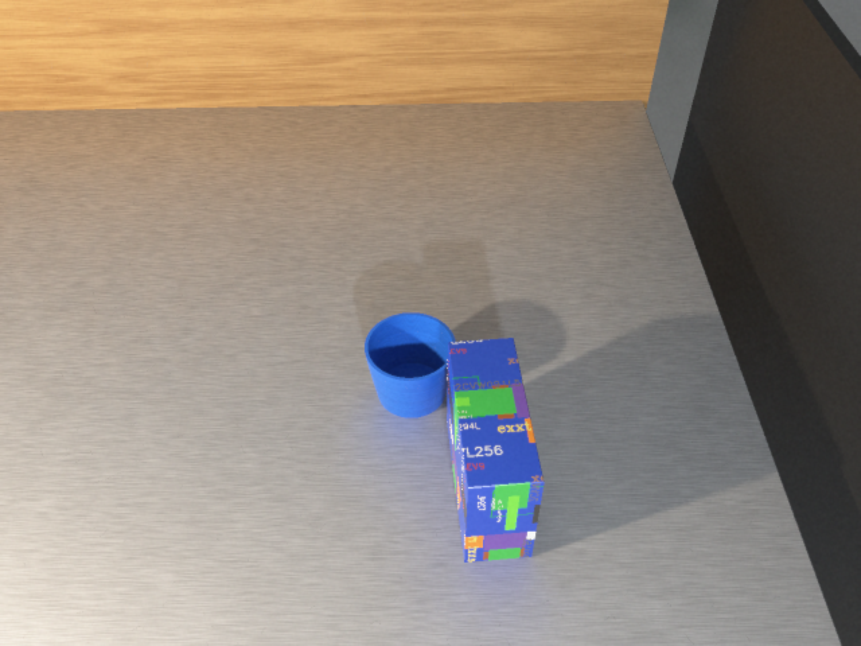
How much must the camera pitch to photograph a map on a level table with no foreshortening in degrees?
Approx. 44°.

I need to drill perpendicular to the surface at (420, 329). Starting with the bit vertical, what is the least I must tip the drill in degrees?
Approx. 83°.

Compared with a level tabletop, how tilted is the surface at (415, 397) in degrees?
Approx. 82°.

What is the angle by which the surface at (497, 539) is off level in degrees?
Approx. 90°.

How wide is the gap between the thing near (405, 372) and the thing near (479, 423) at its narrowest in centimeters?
Approx. 1.1 centimeters.

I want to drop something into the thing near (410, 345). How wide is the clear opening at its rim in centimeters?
Approx. 9.8 centimeters.

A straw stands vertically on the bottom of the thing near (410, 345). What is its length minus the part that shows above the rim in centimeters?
Approx. 7.6 centimeters.

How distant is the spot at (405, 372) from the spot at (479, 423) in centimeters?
Approx. 23.8 centimeters.

